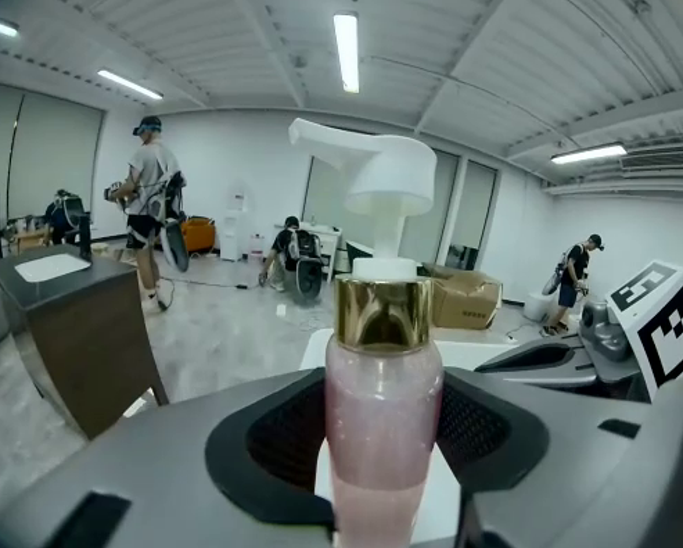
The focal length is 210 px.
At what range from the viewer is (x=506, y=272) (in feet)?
10.860

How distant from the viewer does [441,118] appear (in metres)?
2.475

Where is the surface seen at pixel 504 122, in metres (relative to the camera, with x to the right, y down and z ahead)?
(2.203, -2.126, 1.951)

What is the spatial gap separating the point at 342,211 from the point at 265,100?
231.1 cm

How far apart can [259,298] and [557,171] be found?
205.79 inches

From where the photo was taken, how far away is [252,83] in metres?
2.427

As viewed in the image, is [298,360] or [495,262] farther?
[495,262]

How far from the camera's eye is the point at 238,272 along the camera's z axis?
296.6cm

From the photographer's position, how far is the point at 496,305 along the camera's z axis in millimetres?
2069

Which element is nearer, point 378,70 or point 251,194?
point 378,70

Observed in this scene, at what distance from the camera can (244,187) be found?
132.42 inches

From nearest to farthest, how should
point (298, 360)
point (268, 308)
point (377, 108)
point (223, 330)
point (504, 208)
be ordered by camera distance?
point (298, 360) < point (223, 330) < point (268, 308) < point (377, 108) < point (504, 208)

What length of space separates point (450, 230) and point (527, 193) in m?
1.783

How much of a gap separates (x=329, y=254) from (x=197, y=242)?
7.461ft

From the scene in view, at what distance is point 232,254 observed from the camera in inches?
134.94

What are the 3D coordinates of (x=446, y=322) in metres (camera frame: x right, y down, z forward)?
(1.244, 0.600, 2.280)

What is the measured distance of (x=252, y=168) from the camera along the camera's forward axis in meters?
3.272

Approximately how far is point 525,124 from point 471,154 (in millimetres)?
1141

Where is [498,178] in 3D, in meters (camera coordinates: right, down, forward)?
(2.801, -1.752, 2.932)

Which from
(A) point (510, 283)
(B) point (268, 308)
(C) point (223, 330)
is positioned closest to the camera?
(C) point (223, 330)

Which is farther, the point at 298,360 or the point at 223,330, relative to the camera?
the point at 223,330

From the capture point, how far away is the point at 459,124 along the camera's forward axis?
8.042ft

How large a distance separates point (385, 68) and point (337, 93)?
982 millimetres
